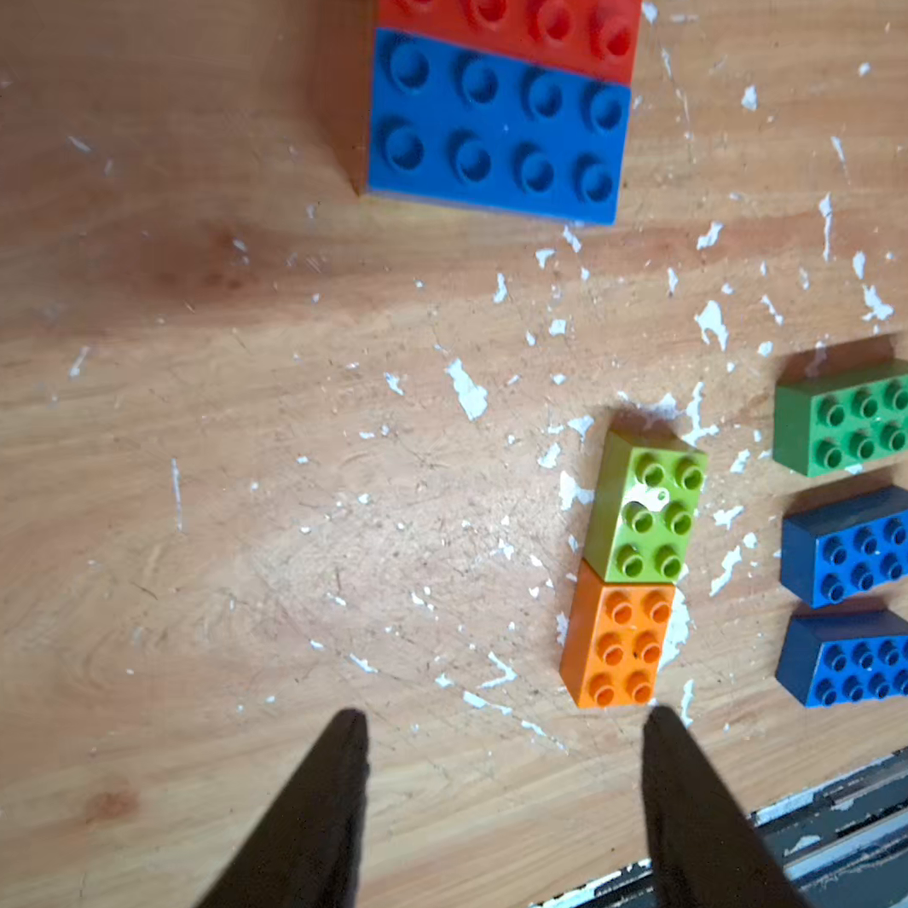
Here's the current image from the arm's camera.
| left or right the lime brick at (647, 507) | Right |
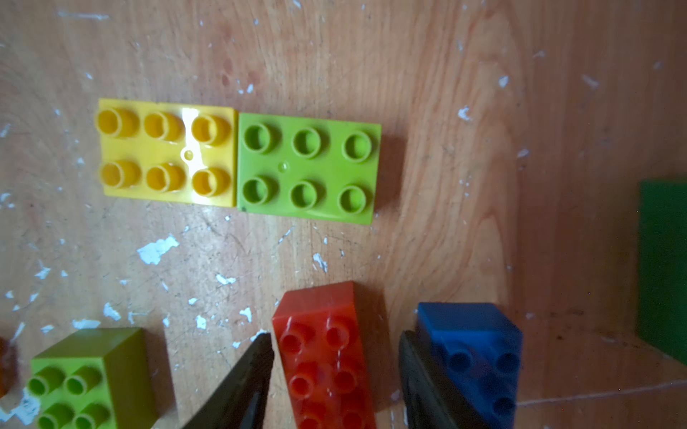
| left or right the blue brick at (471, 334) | Right |
